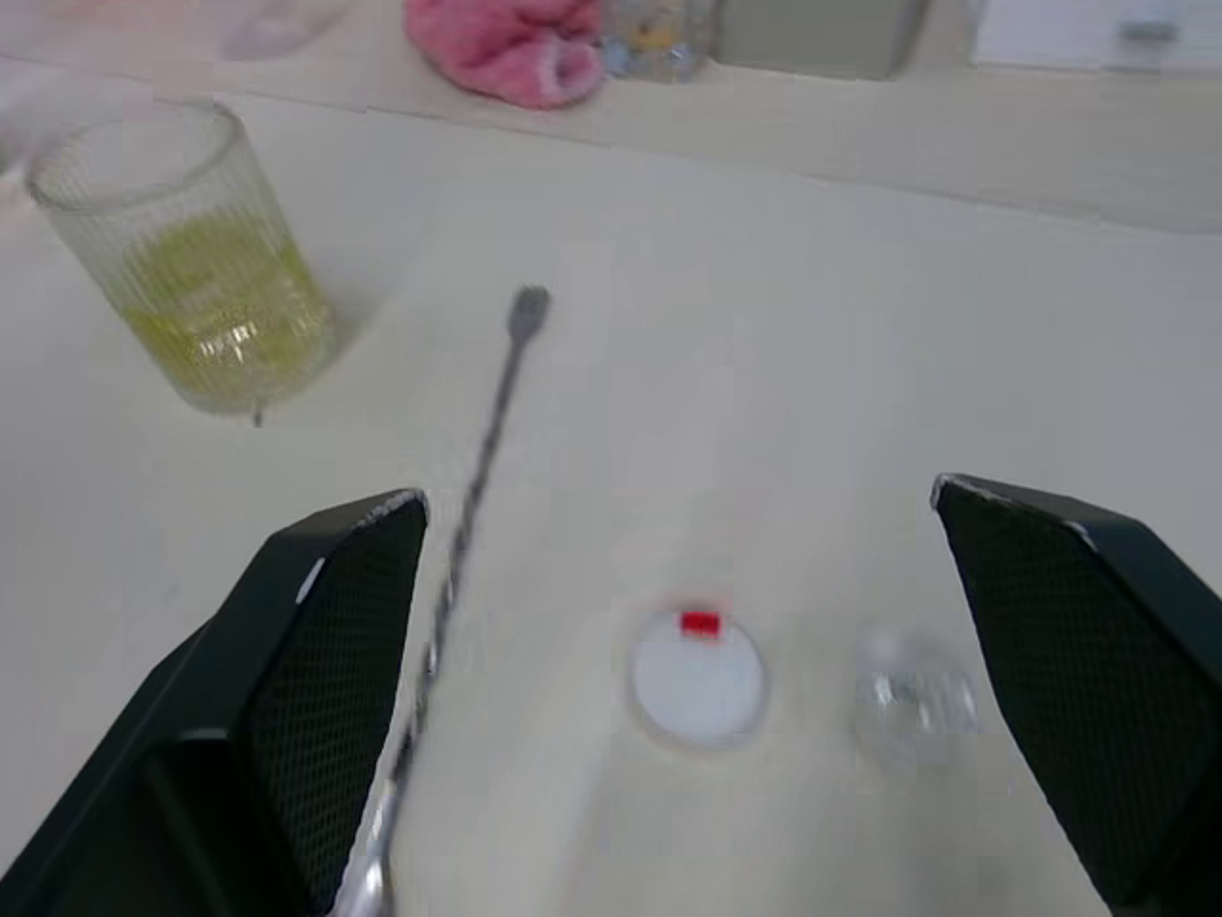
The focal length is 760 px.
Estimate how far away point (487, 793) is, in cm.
19.9
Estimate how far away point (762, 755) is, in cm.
19.8
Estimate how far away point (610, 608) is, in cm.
22.9
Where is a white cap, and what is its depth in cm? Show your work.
Location: (699, 679)
Edge pixels: (698, 608), (698, 746)
Apparent span = 746 - 608 = 138 px
True span ≈ 3.9 cm
Distance from the camera = focal length · true span / apparent span = 760 · 3.9 / 138 = 21.5 cm
